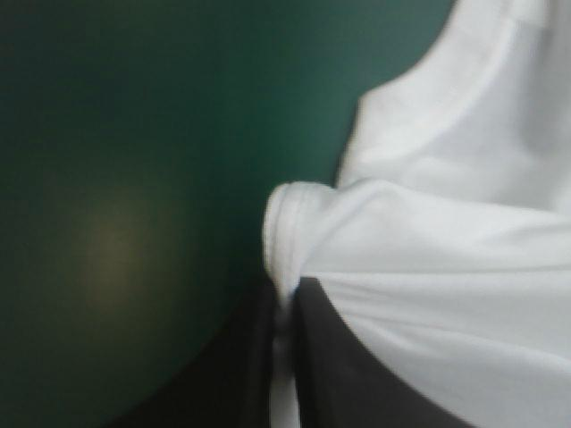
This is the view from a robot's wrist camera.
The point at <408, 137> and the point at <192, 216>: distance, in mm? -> 90
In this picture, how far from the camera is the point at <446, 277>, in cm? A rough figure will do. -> 16
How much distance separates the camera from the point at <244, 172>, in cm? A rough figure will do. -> 18
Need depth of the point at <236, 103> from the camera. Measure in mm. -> 175
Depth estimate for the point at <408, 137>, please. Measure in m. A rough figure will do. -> 0.17
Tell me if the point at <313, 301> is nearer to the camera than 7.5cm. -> No.
